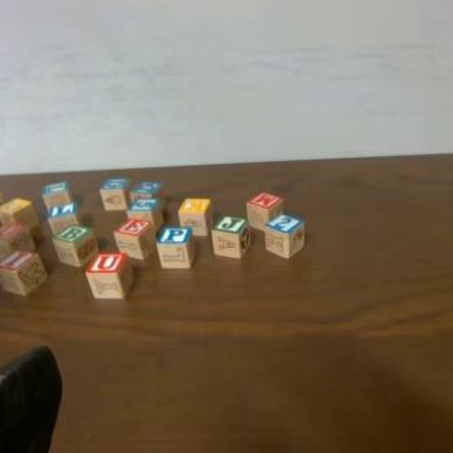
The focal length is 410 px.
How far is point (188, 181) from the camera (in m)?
0.580
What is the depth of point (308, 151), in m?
0.615
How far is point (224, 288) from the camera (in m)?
0.377
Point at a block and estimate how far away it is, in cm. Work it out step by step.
Location: (108, 272)
Edges: (86, 276), (132, 276)
Apparent size = 132 - 86 = 46 px
True size ≈ 4.0 cm
Depth = focal length * true size / apparent size = 410 * 4.0 / 46 = 35.7 cm
